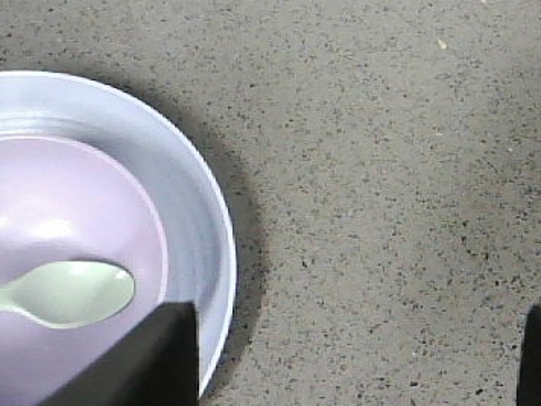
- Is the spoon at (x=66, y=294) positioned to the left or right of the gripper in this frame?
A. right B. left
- B
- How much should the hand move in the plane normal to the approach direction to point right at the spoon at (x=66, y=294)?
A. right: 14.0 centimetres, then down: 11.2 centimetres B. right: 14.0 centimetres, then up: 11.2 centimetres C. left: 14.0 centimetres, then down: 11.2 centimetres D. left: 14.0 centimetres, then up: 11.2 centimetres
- C
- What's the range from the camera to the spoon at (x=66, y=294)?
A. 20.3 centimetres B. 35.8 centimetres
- B
